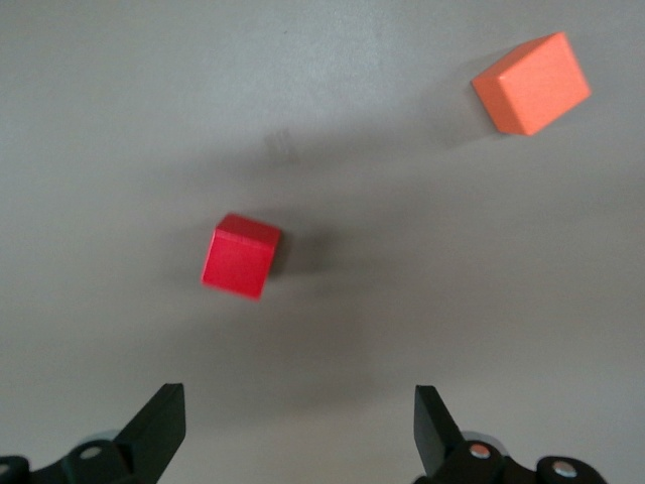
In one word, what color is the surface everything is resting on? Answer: Gray
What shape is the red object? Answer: The red object is shaped like a cube.
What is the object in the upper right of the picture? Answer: An orange block
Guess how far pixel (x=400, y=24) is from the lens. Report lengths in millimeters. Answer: Pixel (x=400, y=24) sits about 292 millimeters away.
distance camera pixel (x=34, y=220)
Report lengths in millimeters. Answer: It's 331 millimeters away.
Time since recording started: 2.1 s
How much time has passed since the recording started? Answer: It has been 2.1 seconds since the recording started.
